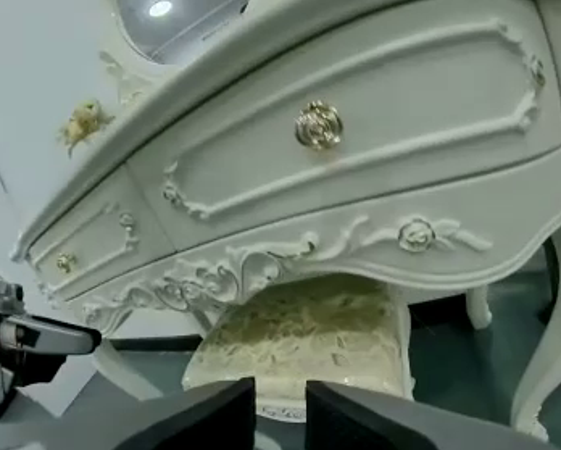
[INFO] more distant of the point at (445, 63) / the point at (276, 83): point at (276, 83)
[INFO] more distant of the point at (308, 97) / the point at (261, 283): point at (261, 283)
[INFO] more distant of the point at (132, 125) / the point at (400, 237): point at (132, 125)
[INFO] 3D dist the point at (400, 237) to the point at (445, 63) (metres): 0.121
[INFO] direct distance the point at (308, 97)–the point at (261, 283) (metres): 0.172
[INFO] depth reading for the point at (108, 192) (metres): 0.257
